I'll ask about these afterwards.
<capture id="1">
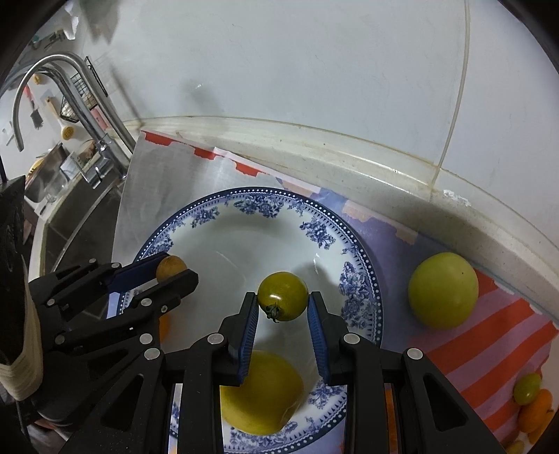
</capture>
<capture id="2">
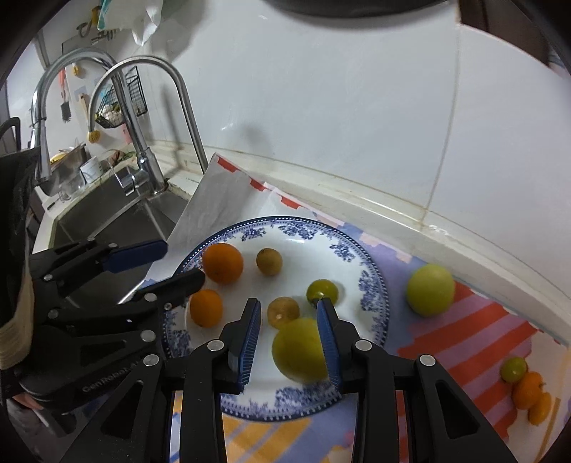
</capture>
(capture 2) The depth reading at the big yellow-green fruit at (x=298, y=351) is 5.0 inches.
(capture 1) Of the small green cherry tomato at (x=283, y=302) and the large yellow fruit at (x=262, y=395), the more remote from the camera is the small green cherry tomato.
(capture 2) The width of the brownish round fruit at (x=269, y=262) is 1.0 inches.
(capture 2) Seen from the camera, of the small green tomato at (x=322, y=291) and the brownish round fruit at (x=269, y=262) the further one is the brownish round fruit.
